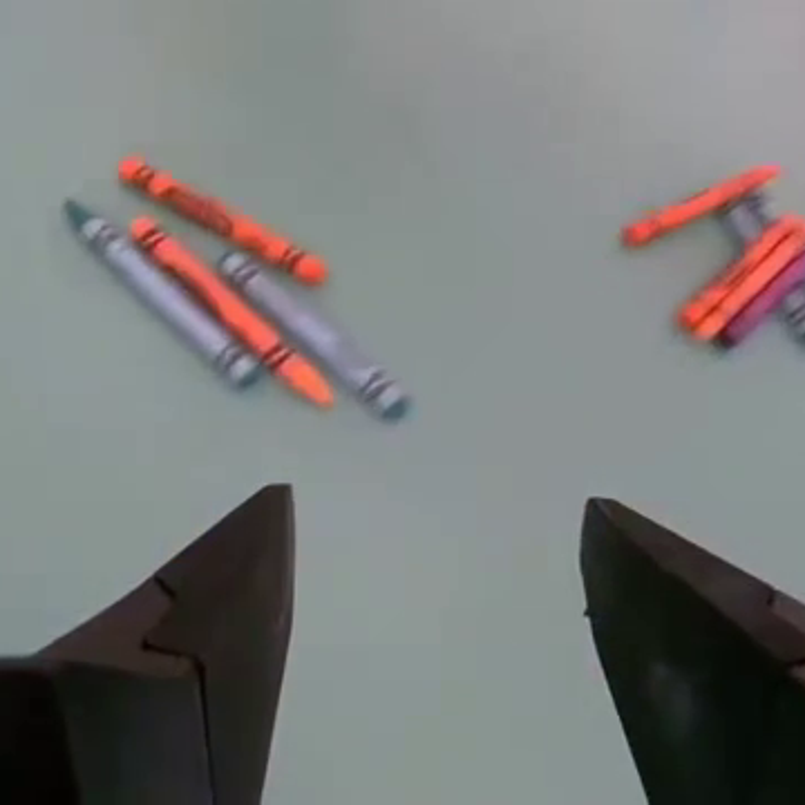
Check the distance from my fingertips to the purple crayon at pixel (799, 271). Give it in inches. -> 10.9 inches
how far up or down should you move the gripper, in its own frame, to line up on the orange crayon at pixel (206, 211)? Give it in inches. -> 1.2 inches up
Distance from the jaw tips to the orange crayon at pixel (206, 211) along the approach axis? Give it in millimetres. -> 169 millimetres
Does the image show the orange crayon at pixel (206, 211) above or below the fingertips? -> above
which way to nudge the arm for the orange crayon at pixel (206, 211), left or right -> left
